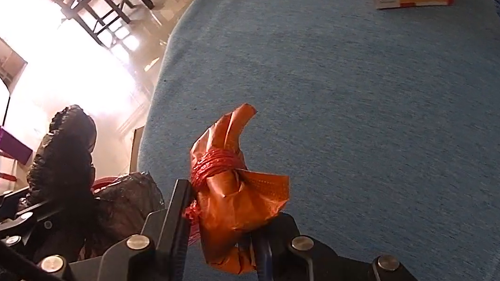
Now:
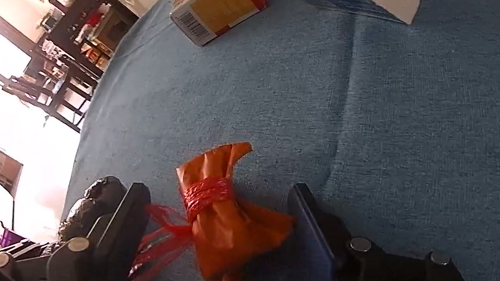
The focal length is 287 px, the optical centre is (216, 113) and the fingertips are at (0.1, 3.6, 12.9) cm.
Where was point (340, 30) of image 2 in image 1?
out of view
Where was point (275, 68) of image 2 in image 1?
[482, 74]
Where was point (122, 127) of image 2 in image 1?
[259, 60]
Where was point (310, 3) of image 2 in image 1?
out of view
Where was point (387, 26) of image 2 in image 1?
out of view
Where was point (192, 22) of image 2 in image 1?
out of view
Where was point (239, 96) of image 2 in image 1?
[449, 84]
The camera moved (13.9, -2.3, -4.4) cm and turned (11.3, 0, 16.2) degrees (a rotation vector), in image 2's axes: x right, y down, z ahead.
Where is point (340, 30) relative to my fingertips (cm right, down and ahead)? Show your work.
In image 1: out of view, so can't triangulate
Depth ≈ 16.7 cm
Right of the camera ≈ 8.0 cm
Down from the camera ≈ -5.3 cm
From the fingertips = (right, down, depth) - fingertips = (8.0, -5.3, 16.7) - (0.1, 3.6, 12.9) = (7.9, -8.9, 3.8) cm
Between the fingers? no
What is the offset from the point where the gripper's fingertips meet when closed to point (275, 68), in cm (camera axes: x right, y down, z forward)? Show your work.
In image 1: (482, 74)
Lens distortion: too large to triangulate
Depth ≈ 19.2 cm
Right of the camera ≈ 4.1 cm
Down from the camera ≈ -3.1 cm
From the fingertips = (right, down, depth) - fingertips = (4.1, -3.1, 19.2) - (0.1, 3.6, 12.9) = (4.0, -6.7, 6.3) cm
Between the fingers? no
